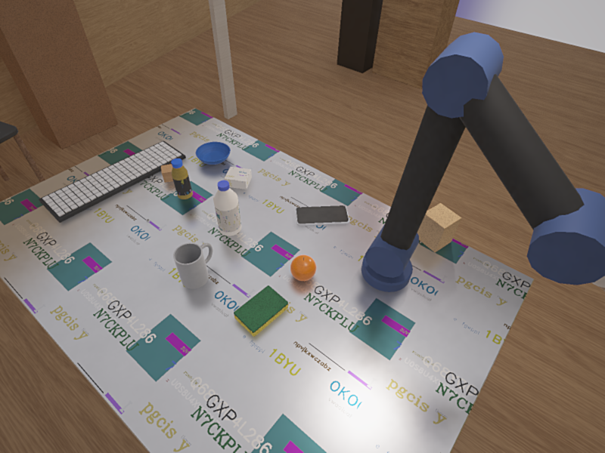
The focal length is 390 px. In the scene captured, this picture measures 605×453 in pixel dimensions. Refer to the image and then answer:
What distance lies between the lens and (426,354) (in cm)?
84.8

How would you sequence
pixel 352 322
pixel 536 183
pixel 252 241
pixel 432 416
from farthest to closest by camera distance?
1. pixel 252 241
2. pixel 352 322
3. pixel 432 416
4. pixel 536 183

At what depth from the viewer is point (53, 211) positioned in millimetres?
1116

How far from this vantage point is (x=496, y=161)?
0.577m

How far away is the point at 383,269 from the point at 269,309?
0.285m

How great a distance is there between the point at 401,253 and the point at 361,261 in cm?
17.1

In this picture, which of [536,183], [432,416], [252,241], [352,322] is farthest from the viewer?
[252,241]

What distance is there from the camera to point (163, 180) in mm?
1243

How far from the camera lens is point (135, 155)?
51.39 inches

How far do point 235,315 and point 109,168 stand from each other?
0.723 meters

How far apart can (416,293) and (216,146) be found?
829mm

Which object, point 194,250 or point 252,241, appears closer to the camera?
point 194,250

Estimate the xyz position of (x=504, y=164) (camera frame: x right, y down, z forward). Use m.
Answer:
(0.295, -0.091, 0.566)

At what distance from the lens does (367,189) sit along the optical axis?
2.374 metres

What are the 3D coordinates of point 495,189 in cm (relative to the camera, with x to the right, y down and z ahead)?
(120.4, -23.3, 240.6)

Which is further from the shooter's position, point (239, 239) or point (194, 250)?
point (239, 239)

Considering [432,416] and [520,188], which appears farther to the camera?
[432,416]

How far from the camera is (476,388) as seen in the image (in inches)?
31.44

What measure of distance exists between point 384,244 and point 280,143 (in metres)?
1.954

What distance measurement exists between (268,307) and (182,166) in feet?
1.657

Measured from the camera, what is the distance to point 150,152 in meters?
1.319

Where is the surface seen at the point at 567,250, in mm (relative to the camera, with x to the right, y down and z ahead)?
(356, 32, 519)

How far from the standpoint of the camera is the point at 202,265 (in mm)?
922
